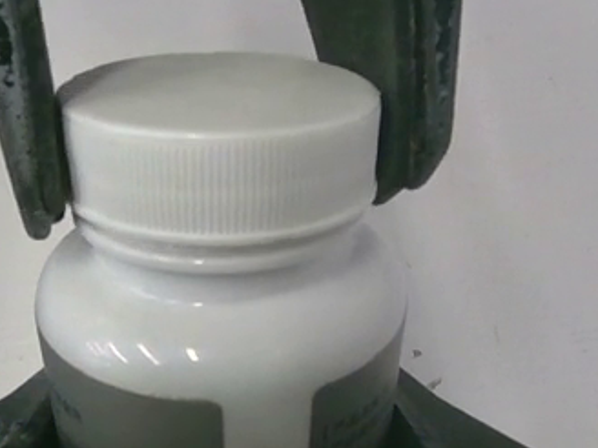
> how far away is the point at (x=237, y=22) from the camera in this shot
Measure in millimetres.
About 433 millimetres from the camera.
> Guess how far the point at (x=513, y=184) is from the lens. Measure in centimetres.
36.0 centimetres, roughly.
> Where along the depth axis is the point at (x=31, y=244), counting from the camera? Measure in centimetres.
Approximately 37.5 centimetres.
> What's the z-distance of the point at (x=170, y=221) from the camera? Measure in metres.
Somewhere near 0.076 metres.
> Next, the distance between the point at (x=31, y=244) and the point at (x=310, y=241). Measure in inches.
roughly 12.9 inches
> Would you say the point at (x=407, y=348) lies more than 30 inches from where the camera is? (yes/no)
no
